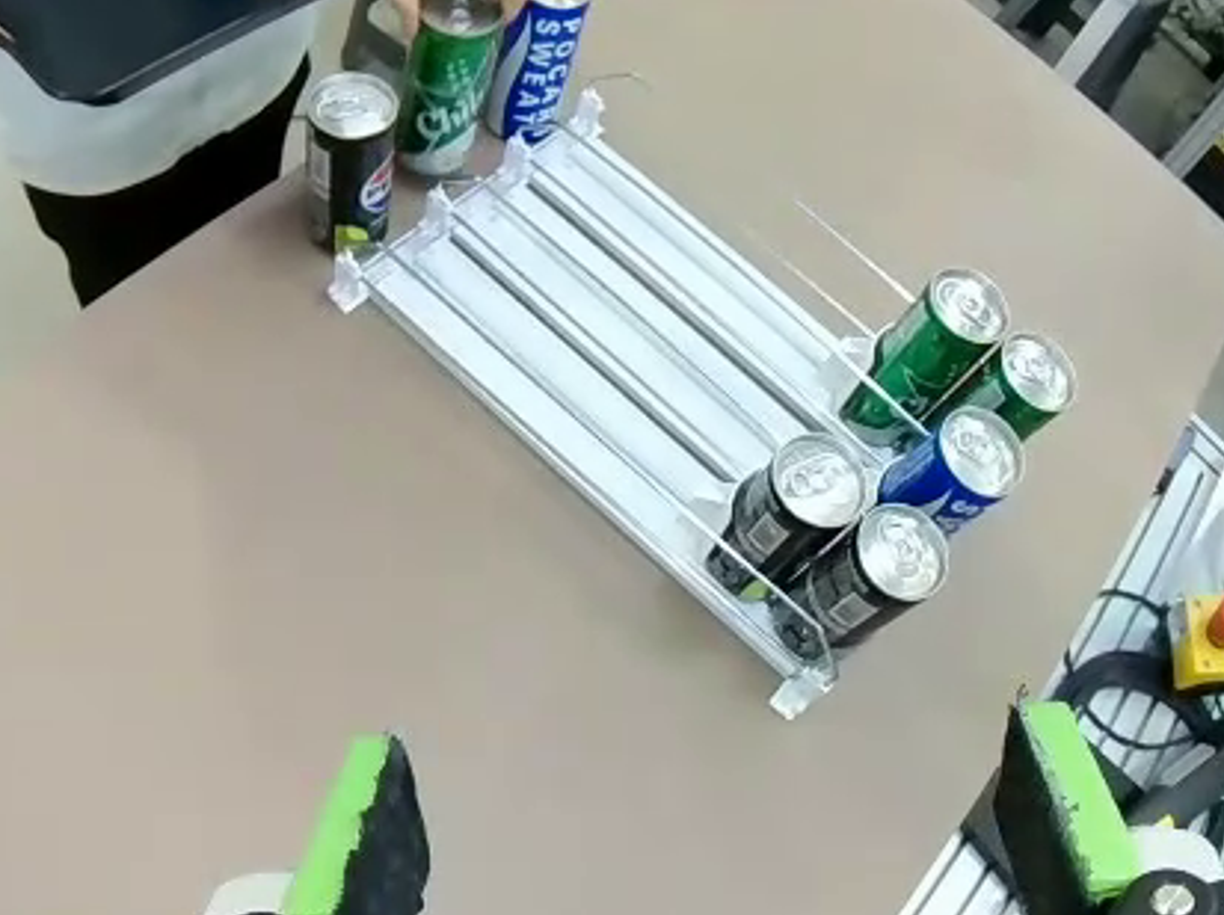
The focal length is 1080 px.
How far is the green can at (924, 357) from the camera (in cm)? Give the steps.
Physical span ≈ 5.2 cm
Opposite edges: (890, 326), (956, 385)
Apparent span = √((956 − 890)² + (385 − 326)²) = 89 px
Distance from the camera = focal length × physical span ÷ apparent span = 1080 × 5.2 ÷ 89 = 63.1 cm
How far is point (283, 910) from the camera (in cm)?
10.9
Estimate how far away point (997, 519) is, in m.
0.701
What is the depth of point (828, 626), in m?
0.561
